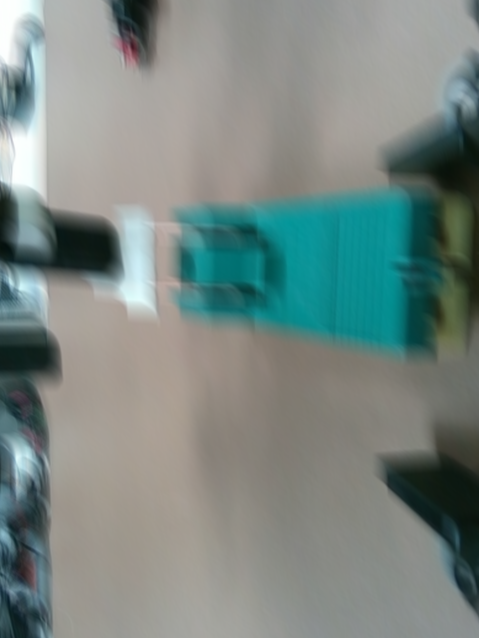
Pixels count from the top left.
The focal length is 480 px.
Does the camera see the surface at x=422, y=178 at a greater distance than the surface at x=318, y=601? Nope
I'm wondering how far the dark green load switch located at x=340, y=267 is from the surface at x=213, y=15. Approximately 19.4 cm
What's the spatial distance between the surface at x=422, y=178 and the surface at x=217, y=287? Approximately 7.7 cm
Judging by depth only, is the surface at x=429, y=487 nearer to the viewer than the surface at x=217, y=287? Yep
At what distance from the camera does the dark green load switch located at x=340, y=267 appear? Approximately 13.9 cm
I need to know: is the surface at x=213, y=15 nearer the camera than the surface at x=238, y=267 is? Nope
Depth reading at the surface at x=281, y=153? Approximately 20.8 cm
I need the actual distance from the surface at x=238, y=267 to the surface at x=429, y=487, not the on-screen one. Approximately 9.2 cm
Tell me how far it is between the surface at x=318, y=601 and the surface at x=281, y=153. Approximately 19.0 cm
